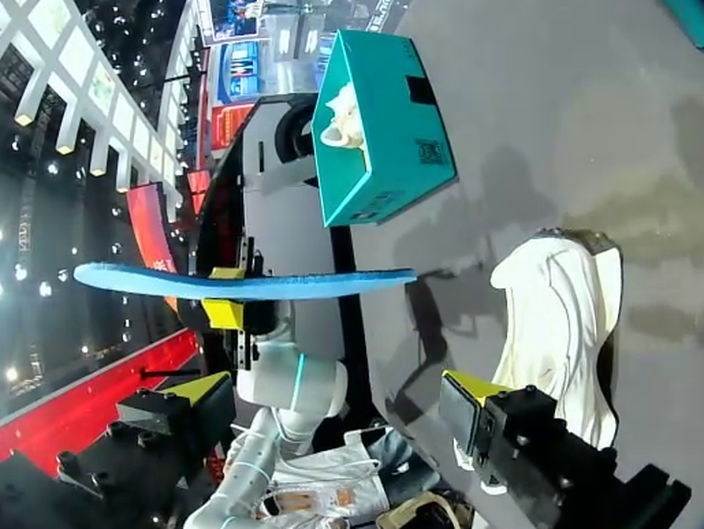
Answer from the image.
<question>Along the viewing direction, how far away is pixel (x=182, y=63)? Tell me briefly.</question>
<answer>The range from the camera to pixel (x=182, y=63) is 516.2cm.</answer>
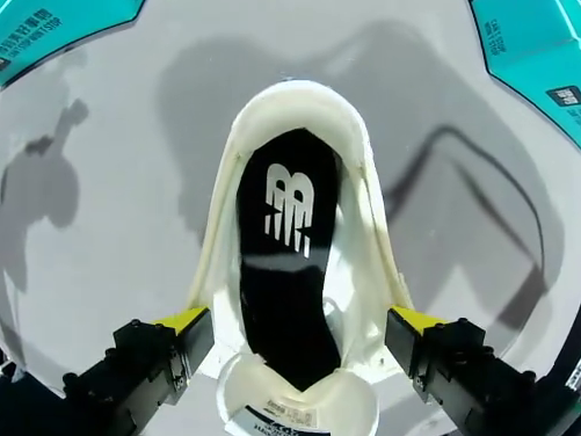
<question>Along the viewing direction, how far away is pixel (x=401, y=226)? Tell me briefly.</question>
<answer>The range from the camera to pixel (x=401, y=226) is 20.0cm.</answer>
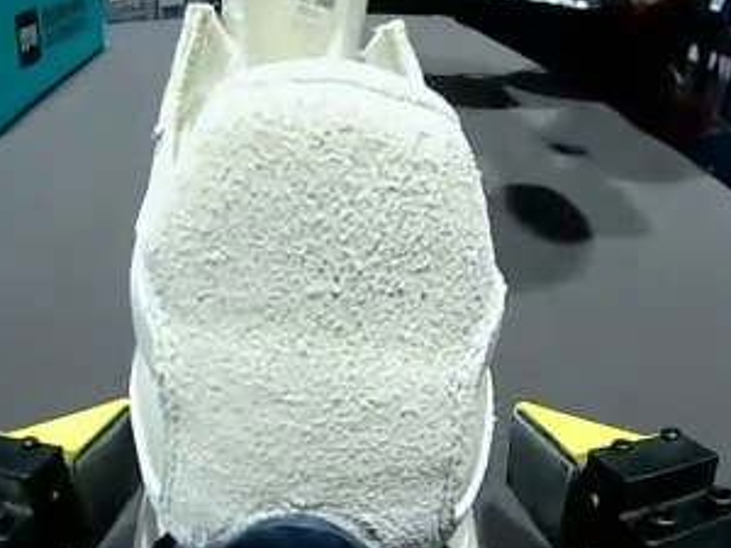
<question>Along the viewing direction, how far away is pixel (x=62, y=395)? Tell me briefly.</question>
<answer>The range from the camera to pixel (x=62, y=395) is 16.3cm.</answer>
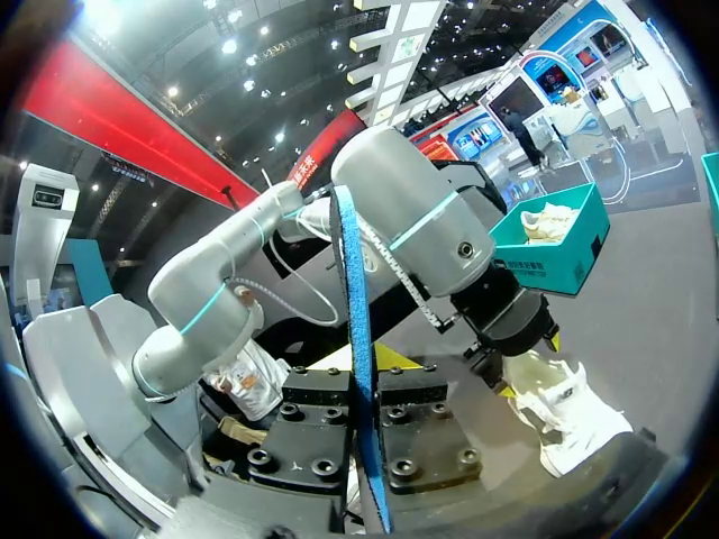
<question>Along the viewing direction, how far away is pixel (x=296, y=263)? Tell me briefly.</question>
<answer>The range from the camera to pixel (x=296, y=263) is 267.6cm.</answer>
